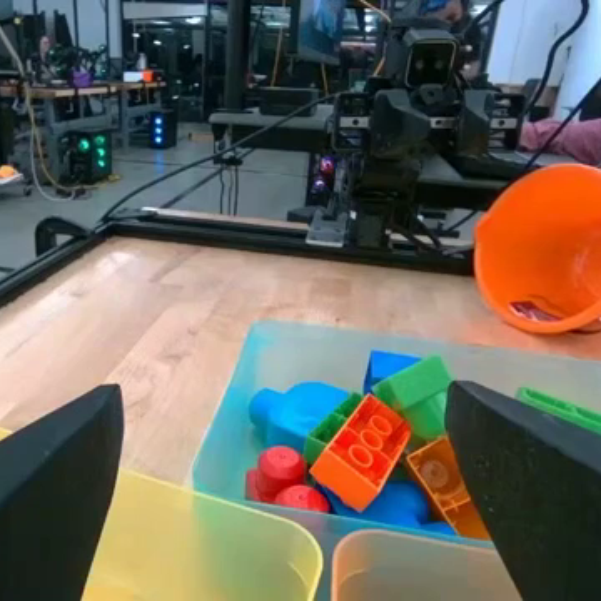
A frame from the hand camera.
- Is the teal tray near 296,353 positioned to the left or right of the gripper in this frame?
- right
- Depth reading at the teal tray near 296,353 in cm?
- about 39.1 cm
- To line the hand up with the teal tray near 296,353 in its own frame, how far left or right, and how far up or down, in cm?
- 3.6 cm to the right; 11.0 cm down
